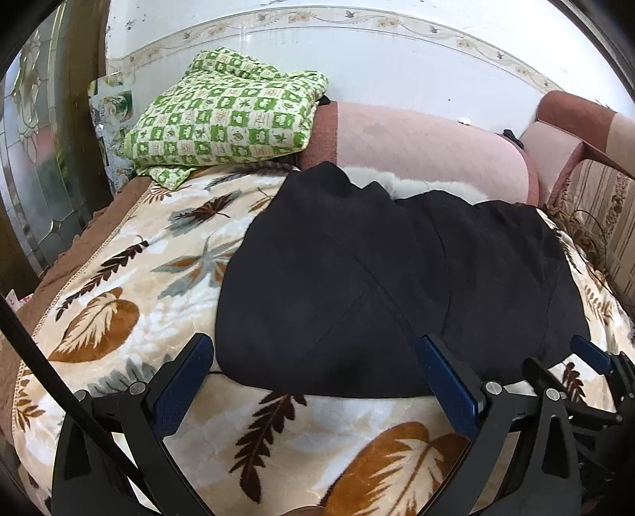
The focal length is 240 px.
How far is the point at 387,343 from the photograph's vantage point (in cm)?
16.1

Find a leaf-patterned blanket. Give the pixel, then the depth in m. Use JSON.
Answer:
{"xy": [151, 286], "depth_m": 0.270}

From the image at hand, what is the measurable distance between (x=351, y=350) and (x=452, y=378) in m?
0.10

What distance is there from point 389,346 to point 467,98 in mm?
963

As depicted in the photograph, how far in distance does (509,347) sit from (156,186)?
0.74 m

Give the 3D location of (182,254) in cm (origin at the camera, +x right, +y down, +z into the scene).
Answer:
(-20.5, -1.6, 33.5)

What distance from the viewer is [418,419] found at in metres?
0.17

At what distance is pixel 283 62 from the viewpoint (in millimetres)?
608

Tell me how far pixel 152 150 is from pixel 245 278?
0.53 metres

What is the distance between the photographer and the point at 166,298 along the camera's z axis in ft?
0.86

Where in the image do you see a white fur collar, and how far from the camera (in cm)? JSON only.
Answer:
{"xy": [409, 185], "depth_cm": 37.7}

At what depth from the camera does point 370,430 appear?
16.9 centimetres

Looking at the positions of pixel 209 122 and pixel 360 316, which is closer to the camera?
pixel 360 316

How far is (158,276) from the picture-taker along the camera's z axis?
285mm

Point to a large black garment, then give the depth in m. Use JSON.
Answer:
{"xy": [397, 278], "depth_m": 0.179}

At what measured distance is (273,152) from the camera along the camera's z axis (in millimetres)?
490

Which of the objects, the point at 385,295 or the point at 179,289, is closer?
the point at 385,295

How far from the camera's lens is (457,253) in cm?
20.0

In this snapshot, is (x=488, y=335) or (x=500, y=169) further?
(x=500, y=169)

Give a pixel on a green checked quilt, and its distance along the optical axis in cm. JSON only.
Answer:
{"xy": [222, 119], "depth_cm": 43.2}

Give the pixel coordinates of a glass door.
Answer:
(36, 159)

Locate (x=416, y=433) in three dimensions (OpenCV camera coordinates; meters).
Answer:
(0.088, 0.146, 0.163)
